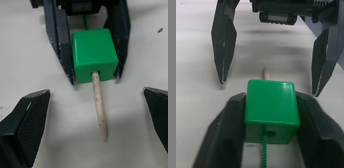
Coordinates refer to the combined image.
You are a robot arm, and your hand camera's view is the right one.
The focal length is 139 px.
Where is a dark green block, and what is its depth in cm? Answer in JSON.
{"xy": [271, 105], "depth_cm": 7.6}
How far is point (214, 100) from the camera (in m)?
0.11
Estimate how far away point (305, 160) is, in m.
0.07
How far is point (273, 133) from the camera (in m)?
0.08
